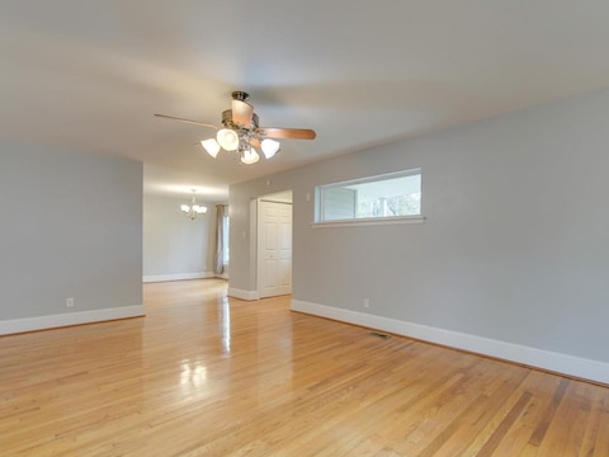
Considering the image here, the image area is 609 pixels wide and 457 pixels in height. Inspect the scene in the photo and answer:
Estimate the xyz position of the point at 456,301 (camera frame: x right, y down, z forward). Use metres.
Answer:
(1.74, 0.84, 3.33)

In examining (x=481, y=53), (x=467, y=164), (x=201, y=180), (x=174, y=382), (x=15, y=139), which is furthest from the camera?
(x=201, y=180)

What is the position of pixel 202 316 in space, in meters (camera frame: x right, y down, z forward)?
(-1.62, 1.46, 5.19)

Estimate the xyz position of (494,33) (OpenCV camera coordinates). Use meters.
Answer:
(1.22, -1.23, 1.94)

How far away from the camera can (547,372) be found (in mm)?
2610

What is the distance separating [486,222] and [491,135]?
3.02 feet

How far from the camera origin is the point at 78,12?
6.53 feet

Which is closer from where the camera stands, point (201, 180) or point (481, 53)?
point (481, 53)

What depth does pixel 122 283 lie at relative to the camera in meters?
5.26

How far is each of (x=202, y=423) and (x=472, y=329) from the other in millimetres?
2760

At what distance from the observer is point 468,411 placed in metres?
2.04

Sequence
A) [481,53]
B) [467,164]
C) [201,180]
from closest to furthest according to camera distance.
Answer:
[481,53], [467,164], [201,180]

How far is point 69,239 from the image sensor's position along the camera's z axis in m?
4.87

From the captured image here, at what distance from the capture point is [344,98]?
9.46ft

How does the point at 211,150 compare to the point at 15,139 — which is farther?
the point at 15,139

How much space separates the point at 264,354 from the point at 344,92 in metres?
2.73

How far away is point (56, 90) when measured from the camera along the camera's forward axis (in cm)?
300

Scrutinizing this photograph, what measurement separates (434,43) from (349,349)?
2936 millimetres

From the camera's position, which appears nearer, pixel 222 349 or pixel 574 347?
pixel 574 347

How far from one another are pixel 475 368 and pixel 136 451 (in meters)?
2.78

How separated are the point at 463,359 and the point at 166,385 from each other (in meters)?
2.82

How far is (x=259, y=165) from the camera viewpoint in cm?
549

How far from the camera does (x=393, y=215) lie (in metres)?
4.16
